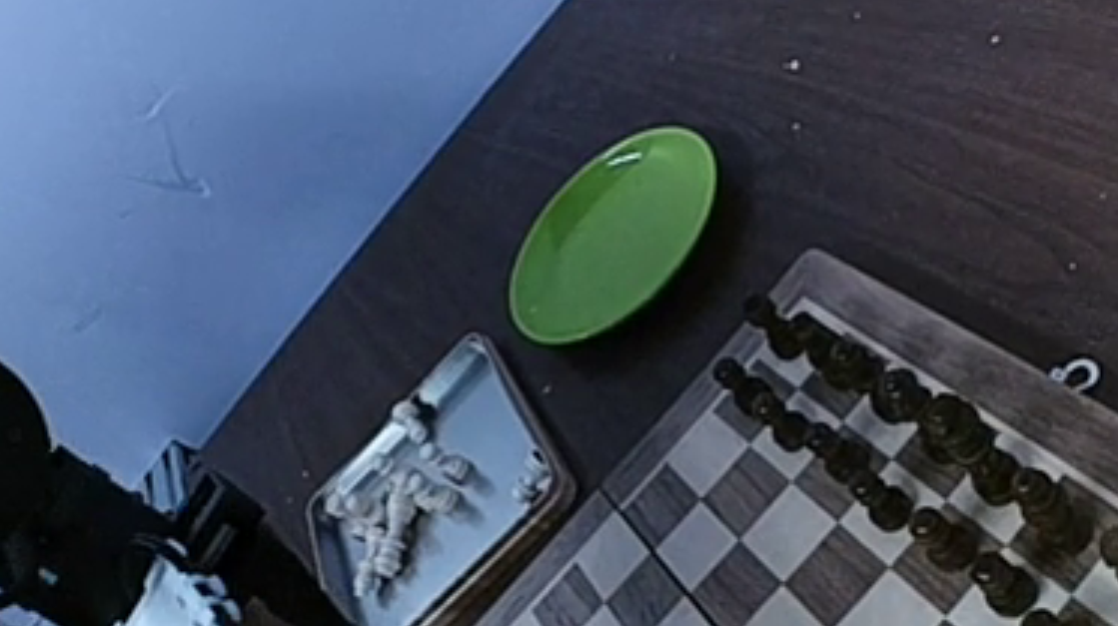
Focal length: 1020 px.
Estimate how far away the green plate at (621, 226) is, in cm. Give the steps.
Physical size ≈ 14.9 cm
Edges: (521, 329), (705, 145)
Size in pixels = √((705 - 521)² + (329 - 145)²) = 260 px
Depth = focal length · physical size / size in pixels = 1020 · 14.9 / 260 = 58.5 cm
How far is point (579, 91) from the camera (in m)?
0.76
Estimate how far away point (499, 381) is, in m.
0.60
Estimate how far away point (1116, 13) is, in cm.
42.0
